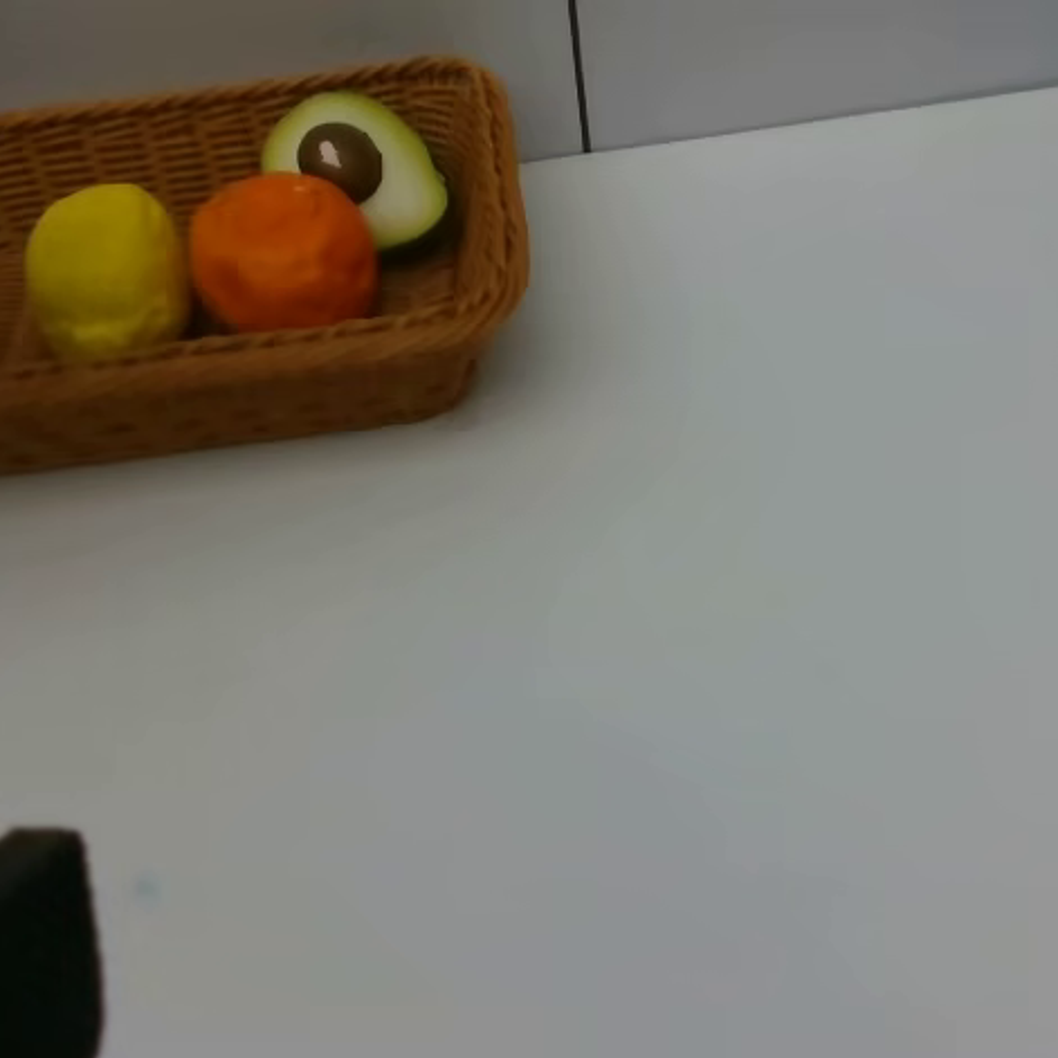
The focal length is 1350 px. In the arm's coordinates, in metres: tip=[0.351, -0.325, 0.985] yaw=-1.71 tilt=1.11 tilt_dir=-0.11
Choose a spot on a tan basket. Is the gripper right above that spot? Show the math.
Tan basket: at (219, 382)
Going straight down, the gripper lands: below the image
Gap right in the image ~ -0.149 m
Gap up in the image ~ 0.310 m
Image right, in the arm's axes = (cos(yaw), sin(yaw)) = (cos(-1.71), sin(-1.71)) = (-0.139, -0.990)
Image up, in the arm's axes = (-sin(yaw), cos(yaw)) = (0.990, -0.139)
Move = gap right * image right + gap up * image up = -0.149 * (-0.139, -0.990) + 0.310 * (0.990, -0.139) = (0.328, 0.104) m
New position = tip + move = (0.351, -0.325) + (0.328, 0.104) = (0.679, -0.221) m
Distance to move = sqrt(0.328**2 + 0.104**2) = 0.344 m
Lined up (within 0.02 m)? 0.344 >= 0.02, so no
